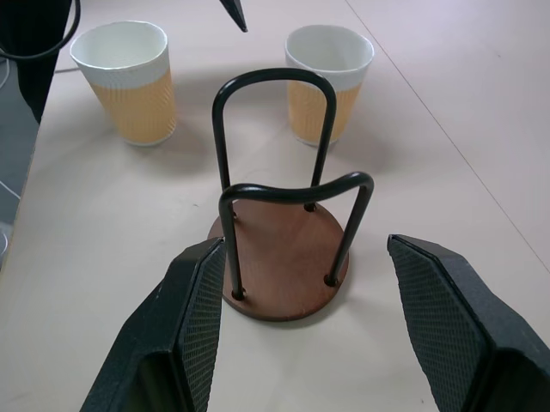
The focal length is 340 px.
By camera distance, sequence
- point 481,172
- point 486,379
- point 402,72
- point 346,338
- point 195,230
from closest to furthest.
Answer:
point 486,379 < point 346,338 < point 195,230 < point 481,172 < point 402,72

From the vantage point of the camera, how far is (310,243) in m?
0.25

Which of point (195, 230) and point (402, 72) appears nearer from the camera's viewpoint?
point (195, 230)

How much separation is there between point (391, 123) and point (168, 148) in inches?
9.07

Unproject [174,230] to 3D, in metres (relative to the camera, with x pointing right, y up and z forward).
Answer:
(-0.074, -0.019, 0.263)

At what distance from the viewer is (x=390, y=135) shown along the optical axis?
34.5 cm

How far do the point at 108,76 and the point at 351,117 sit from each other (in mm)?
233

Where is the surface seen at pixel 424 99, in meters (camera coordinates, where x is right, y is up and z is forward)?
(0.180, 0.123, 0.387)

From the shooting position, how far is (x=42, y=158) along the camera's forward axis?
30.1 cm

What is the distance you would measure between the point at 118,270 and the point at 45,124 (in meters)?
0.19

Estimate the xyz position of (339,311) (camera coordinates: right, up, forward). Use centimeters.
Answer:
(4.8, -7.2, 23.1)

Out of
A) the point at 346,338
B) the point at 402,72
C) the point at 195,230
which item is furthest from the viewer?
the point at 402,72

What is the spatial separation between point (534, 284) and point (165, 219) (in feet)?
0.94

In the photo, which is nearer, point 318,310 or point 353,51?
point 318,310

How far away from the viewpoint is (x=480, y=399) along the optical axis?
0.203 ft

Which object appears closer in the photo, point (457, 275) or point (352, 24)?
point (457, 275)

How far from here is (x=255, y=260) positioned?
0.24m

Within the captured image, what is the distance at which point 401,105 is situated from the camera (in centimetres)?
37.8

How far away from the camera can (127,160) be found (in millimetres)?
305

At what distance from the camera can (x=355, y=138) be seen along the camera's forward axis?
339mm

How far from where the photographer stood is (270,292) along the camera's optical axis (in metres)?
0.23

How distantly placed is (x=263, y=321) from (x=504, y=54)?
1.652 ft

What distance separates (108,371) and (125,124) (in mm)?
272
